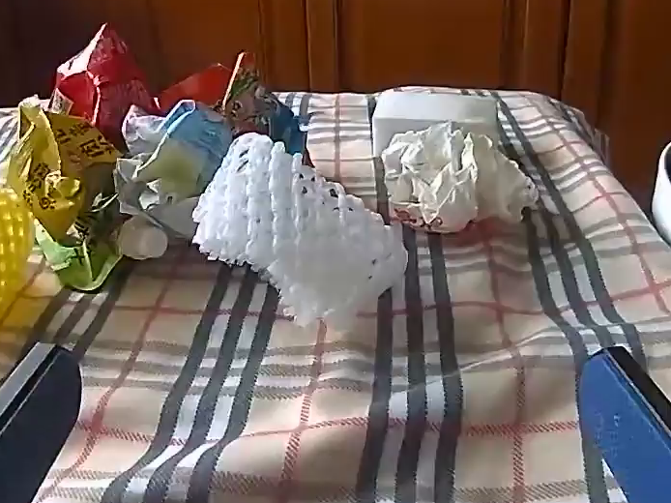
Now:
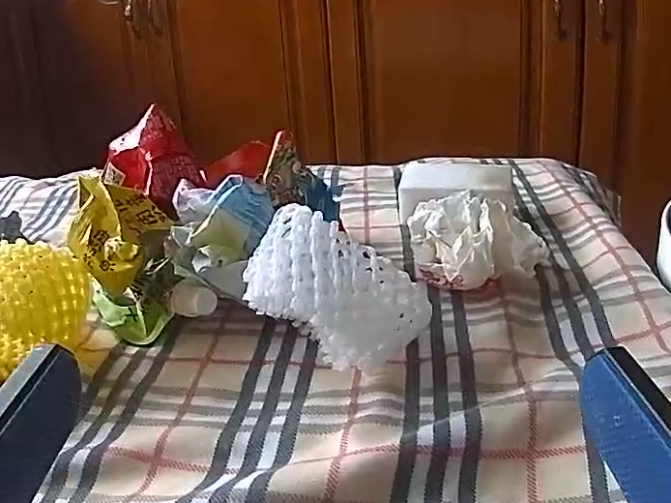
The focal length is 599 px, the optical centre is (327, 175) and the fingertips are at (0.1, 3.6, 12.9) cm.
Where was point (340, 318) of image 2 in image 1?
[302, 266]
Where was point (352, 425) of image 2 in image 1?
[315, 390]
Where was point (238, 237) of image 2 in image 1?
[191, 170]
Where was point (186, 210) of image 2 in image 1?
[135, 140]
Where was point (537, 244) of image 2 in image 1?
[524, 185]
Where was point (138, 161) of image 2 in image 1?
[86, 86]
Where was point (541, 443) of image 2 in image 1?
[529, 417]
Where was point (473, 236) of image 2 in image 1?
[454, 174]
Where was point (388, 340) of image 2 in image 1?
[357, 292]
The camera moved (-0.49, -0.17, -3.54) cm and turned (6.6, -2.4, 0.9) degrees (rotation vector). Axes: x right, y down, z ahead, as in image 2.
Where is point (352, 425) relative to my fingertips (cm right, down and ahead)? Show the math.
Same point in image 1: (315, 390)
Lens distortion: too large to triangulate
Depth ~ 23.6 cm
Right of the camera ~ 1.0 cm
Down from the camera ~ 10.5 cm
Offset = (right, down, depth) - fingertips = (1.0, 10.5, 23.6) - (0.1, 3.6, 12.9) = (0.9, 6.9, 10.7) cm
If I closed now, would that point be between the fingertips? no
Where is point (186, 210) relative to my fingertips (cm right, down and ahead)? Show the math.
Same point in image 1: (135, 140)
Lens distortion: too large to triangulate
Depth ~ 32.6 cm
Right of the camera ~ -7.9 cm
Down from the camera ~ 1.9 cm
Offset = (right, down, depth) - fingertips = (-7.9, 1.9, 32.6) - (0.1, 3.6, 12.9) = (-8.0, -1.7, 19.7) cm
If I closed now, would that point be between the fingertips? no
